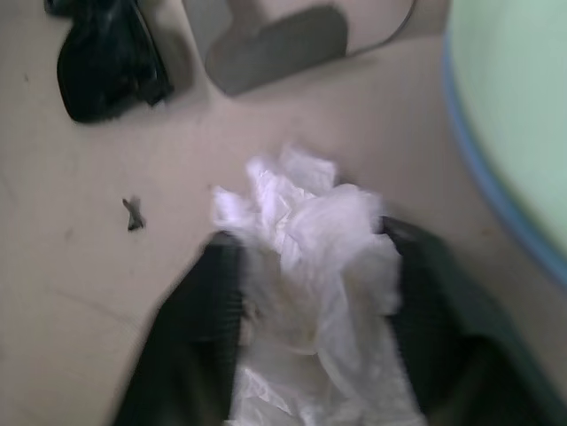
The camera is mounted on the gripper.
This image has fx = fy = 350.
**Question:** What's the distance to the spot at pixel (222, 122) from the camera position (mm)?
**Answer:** roughly 139 millimetres

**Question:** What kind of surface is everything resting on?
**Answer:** A plain, pale beige or greyish surface

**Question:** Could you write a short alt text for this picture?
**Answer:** A dark two-fingered gripper holds crumpled white material above a pale surface, beside a rounded pale green item with a blue rim.

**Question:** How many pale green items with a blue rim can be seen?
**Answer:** Just one

